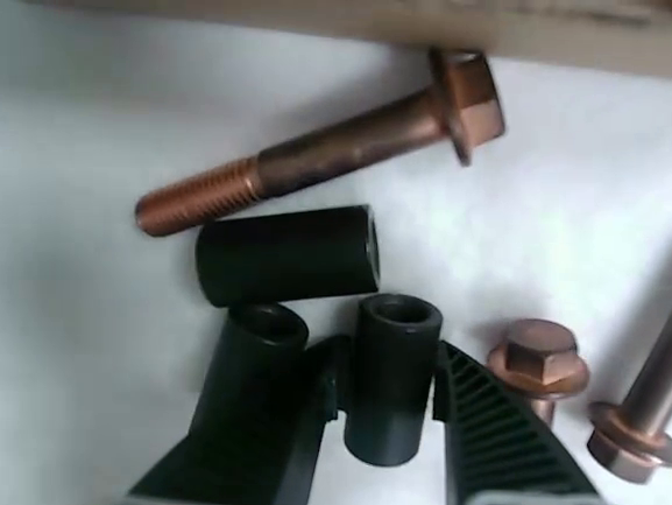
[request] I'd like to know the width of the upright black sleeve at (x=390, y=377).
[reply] 1.9 cm
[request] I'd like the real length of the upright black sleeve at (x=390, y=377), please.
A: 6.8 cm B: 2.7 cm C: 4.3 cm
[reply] C
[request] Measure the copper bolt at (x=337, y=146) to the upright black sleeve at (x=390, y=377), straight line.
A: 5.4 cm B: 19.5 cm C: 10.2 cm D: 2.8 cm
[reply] A
